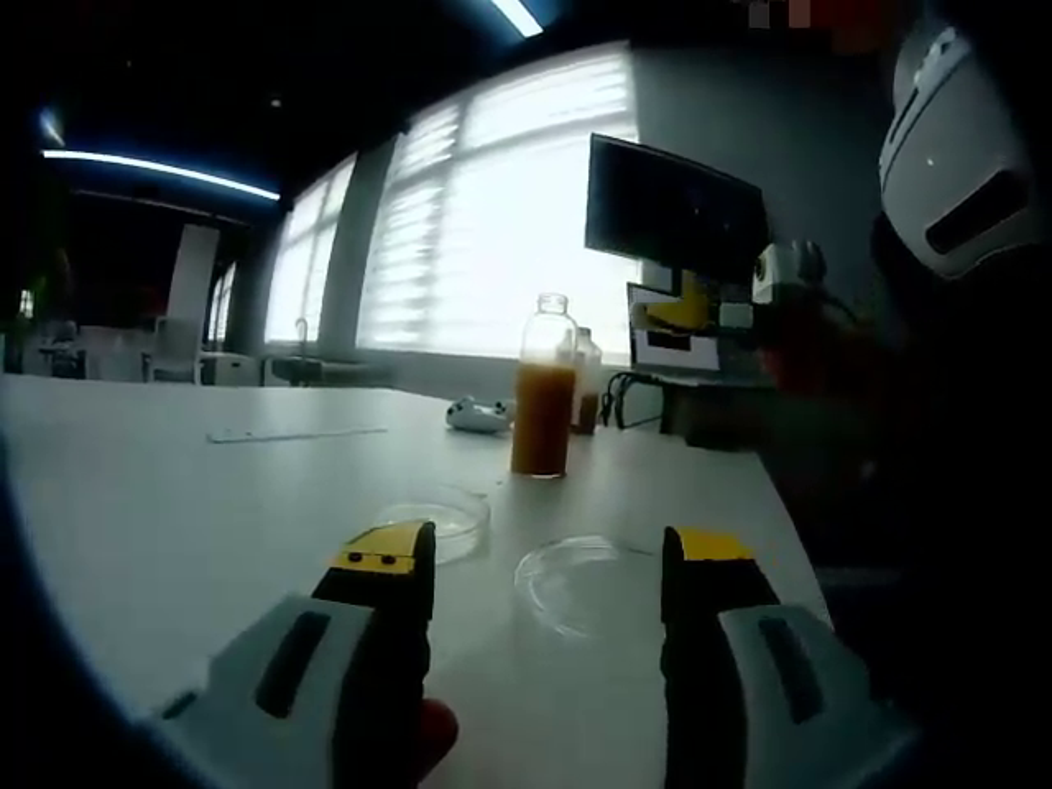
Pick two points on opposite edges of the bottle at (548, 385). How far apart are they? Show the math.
Physical size ≈ 6.7 cm
Endpoints: (516, 383), (573, 387)
Size in the image = √((573 − 516)² + (387 − 383)²) = 57 px
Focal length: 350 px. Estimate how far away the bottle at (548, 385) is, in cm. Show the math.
Distance = focal length × physical size / size in the image = 350 × 6.7 / 57 = 41.1 cm
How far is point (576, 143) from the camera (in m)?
1.391
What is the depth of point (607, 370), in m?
1.287
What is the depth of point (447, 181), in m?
1.768
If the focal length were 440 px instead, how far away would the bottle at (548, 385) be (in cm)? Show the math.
Distance = focal length × physical size / size in the image = 440 × 6.7 / 57 = 51.7 cm
